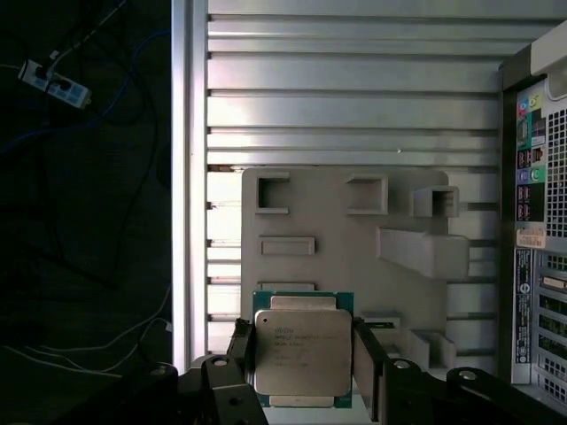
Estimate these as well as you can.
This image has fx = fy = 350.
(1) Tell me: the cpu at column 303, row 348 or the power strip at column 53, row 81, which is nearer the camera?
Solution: cpu
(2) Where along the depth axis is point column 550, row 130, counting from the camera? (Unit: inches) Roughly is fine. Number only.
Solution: 12
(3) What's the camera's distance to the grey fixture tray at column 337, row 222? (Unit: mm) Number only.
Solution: 362
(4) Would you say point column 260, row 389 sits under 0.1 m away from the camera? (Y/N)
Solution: N
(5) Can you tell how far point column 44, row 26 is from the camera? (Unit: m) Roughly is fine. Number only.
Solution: 1.18
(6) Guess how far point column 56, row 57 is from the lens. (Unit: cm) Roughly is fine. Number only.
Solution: 118
